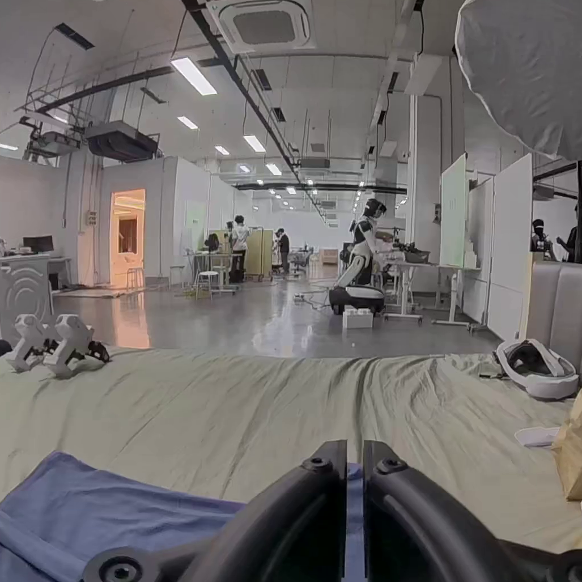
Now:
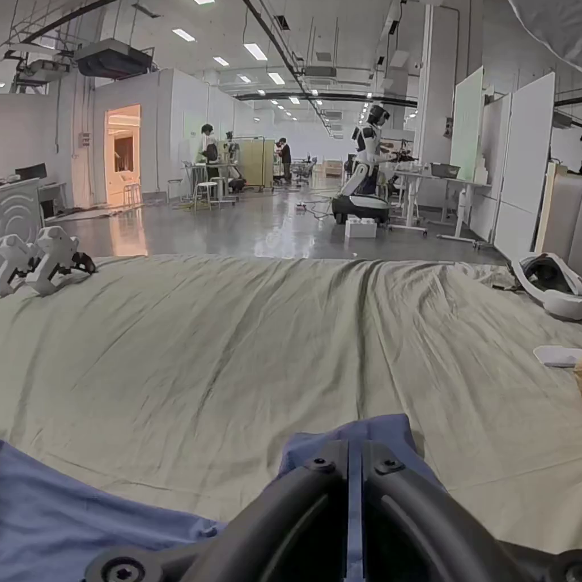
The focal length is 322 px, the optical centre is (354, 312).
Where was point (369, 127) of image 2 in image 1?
[365, 220]
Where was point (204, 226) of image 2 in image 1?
[206, 314]
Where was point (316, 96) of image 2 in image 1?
[311, 186]
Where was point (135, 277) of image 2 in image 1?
[149, 371]
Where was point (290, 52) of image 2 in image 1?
[286, 143]
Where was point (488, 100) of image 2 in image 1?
[472, 184]
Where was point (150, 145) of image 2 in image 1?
[153, 230]
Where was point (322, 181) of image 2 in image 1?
[319, 270]
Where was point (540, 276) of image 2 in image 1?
[525, 360]
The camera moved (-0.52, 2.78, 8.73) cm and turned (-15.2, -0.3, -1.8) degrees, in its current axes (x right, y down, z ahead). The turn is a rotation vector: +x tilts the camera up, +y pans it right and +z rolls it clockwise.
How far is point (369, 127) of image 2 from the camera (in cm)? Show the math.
Match in image 1: (365, 220)
Lens distortion: too large to triangulate
Depth by eye ≈ 340.9 cm
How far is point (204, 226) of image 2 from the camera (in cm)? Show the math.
Match in image 1: (206, 314)
Lens distortion: too large to triangulate
Depth by eye ≈ 384.1 cm
